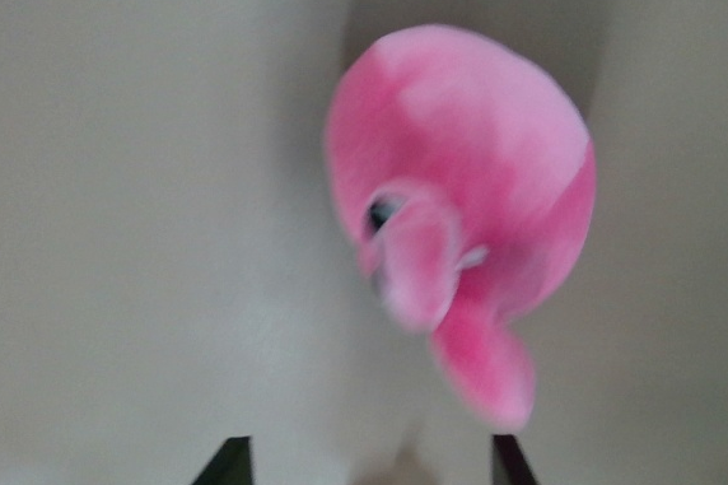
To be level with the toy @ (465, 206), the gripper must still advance 70 millimeters.
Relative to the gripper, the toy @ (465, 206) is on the right.
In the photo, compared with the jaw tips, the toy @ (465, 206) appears higher.
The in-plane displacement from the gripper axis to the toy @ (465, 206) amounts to 39 millimeters to the right and 81 millimeters up.
